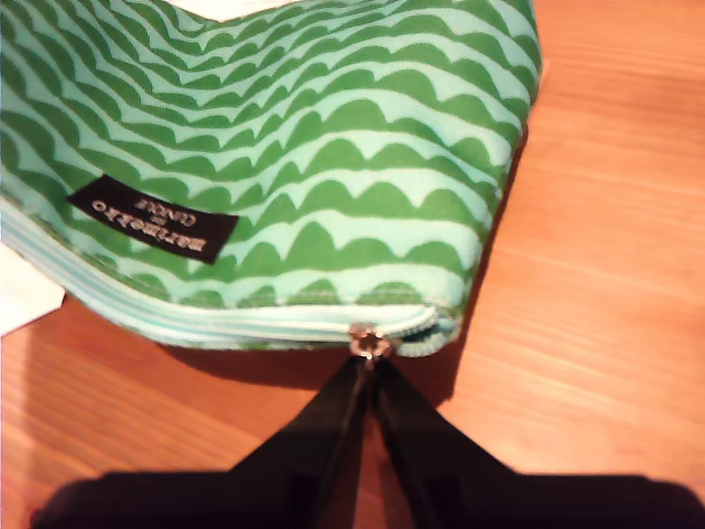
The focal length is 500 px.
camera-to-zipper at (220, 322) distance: 12.2 centimeters.
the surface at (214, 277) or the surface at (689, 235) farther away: The surface at (689, 235).
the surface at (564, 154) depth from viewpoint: 19.1 centimeters.
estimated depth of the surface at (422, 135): 12.6 centimeters.
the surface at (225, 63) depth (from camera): 20.5 centimeters.
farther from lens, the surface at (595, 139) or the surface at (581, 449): The surface at (595, 139).
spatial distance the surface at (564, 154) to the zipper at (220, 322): 14.3 centimeters.
